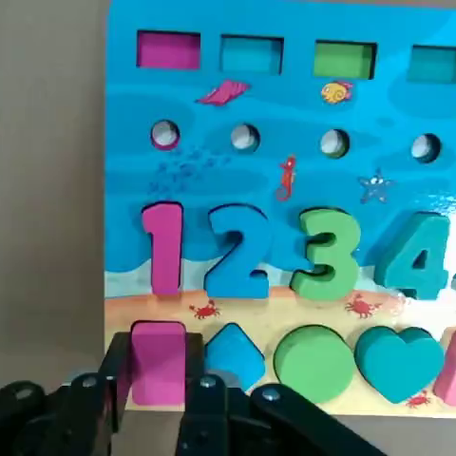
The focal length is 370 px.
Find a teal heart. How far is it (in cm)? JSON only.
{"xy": [398, 363], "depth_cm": 16.0}
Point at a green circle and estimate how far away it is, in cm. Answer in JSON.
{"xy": [313, 363], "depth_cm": 15.9}
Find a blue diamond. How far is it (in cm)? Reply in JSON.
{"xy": [235, 355], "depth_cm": 15.9}
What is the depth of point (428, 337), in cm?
15.8
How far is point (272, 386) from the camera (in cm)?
10.5
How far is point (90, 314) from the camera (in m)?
0.16
